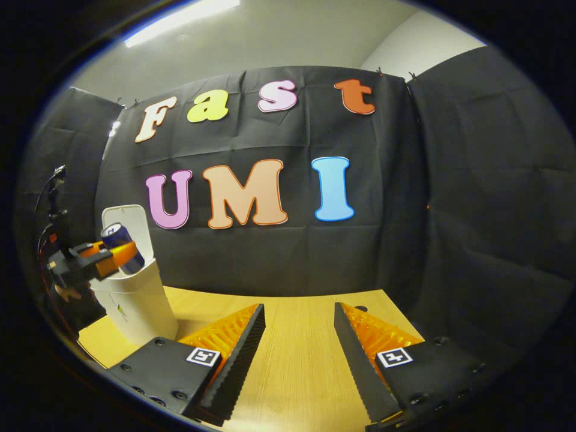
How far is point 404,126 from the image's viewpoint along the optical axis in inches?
30.65

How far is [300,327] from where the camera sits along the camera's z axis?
1.809 feet

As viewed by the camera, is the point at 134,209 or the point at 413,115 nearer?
the point at 134,209

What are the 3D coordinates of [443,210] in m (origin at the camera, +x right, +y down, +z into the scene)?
(0.708, -0.050, 0.700)

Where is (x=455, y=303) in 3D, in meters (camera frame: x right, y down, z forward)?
(0.766, 0.426, 0.564)

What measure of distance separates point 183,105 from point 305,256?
112.5 centimetres

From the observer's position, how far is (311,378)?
0.31 m

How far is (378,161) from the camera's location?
768 millimetres

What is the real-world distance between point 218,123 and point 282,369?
1.10 meters

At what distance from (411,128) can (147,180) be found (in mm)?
1388

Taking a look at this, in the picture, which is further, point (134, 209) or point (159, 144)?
point (159, 144)

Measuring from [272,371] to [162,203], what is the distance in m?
0.92

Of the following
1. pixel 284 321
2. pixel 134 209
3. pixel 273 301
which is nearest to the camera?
pixel 134 209

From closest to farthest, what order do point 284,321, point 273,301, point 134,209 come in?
point 134,209 → point 284,321 → point 273,301

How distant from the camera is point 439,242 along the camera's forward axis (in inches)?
28.19

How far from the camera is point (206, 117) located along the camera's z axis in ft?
2.69

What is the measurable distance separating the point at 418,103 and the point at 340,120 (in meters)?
0.54

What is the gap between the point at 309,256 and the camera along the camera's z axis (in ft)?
2.65

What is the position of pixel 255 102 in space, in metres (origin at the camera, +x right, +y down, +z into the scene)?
(-0.160, -0.631, 0.810)

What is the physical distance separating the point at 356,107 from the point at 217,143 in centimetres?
67.8

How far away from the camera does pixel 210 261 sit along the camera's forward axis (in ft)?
2.79

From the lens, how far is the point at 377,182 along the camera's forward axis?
767mm

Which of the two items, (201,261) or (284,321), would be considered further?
(201,261)
